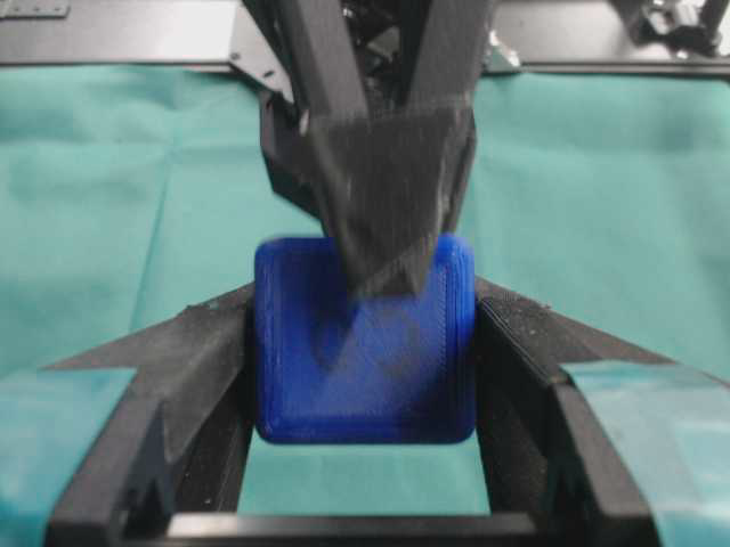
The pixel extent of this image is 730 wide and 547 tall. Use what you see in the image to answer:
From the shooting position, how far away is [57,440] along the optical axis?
8.8 centimetres

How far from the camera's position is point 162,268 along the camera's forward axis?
1.627ft

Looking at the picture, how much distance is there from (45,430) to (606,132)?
56.6cm

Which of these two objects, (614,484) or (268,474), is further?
(268,474)

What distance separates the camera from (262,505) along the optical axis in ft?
1.308

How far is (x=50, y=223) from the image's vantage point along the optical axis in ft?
1.700

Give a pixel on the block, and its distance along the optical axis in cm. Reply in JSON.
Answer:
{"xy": [365, 376], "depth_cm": 14.5}

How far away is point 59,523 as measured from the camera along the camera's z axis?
0.272ft

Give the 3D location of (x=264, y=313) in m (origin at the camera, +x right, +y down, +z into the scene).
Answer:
(-0.018, 0.009, 0.147)

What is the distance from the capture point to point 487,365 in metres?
0.141

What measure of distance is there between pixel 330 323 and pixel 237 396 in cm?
2.3

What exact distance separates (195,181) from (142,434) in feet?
1.550

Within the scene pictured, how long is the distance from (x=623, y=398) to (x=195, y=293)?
0.415 meters

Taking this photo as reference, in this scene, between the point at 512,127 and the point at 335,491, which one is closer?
the point at 335,491

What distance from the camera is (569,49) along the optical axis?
2.145ft

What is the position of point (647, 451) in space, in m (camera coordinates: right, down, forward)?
(0.036, 0.022, 0.088)

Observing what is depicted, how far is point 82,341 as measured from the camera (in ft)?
1.507

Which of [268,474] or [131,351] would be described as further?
[268,474]
